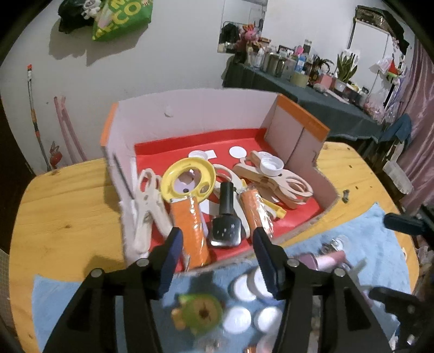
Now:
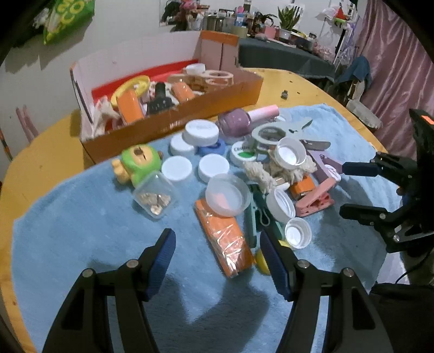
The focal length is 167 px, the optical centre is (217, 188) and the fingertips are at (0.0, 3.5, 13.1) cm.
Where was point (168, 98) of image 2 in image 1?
[237, 220]
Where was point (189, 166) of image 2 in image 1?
[249, 319]
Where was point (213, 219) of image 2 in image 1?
out of view
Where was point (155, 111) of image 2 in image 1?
[221, 238]
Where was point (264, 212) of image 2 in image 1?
out of view
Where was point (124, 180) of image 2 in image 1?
[182, 328]
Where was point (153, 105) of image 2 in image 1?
[219, 228]
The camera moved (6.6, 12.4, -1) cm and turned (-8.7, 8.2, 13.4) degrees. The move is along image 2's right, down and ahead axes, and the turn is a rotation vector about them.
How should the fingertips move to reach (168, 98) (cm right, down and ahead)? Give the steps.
Match in image 1: (237, 220)
Lens distortion: too large to triangulate
Estimated depth ≈ 19.3 cm
Right of the camera ≈ -6.5 cm
Down from the camera ≈ -12.0 cm
From the fingertips = (right, down, depth) − fingertips = (-6.5, -12.0, 19.3) − (0.0, 3.5, 13.1) = (-6.5, -15.5, 6.2) cm
Would closing now pinch that exact spot? no
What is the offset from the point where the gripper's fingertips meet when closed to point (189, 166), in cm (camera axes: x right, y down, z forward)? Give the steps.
Match in image 1: (249, 319)
Lens distortion: too large to triangulate
Estimated depth ≈ 16.1 cm
Right of the camera = (x − centre x) × depth ÷ focal length = (189 − 217) × 16.1 ÷ 167 = -2.7 cm
Down from the camera = (y − centre y) × depth ÷ focal length = (166 − 188) × 16.1 ÷ 167 = -2.1 cm
From the fingertips = (right, down, depth) − fingertips = (-2.7, -2.1, 16.1) − (0.0, 3.5, 13.1) = (-2.7, -5.6, 3.0) cm
Would closing now pinch that exact spot? no
